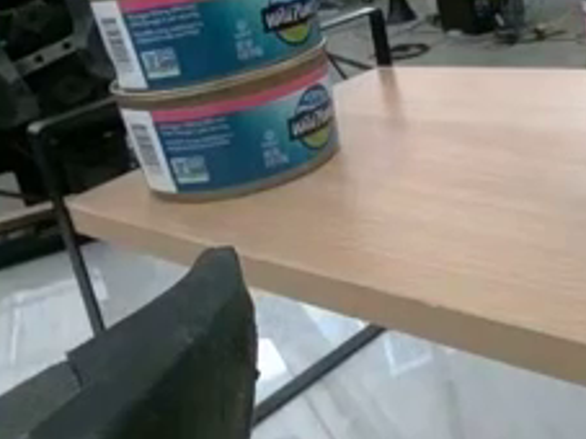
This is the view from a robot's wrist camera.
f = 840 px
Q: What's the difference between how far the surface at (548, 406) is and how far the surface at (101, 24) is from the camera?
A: Approx. 3.3 inches.
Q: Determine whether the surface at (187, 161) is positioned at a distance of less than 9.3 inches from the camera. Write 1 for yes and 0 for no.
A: 0
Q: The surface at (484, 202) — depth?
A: Approx. 10.3 inches.
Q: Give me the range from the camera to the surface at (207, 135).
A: Approx. 12.2 inches.
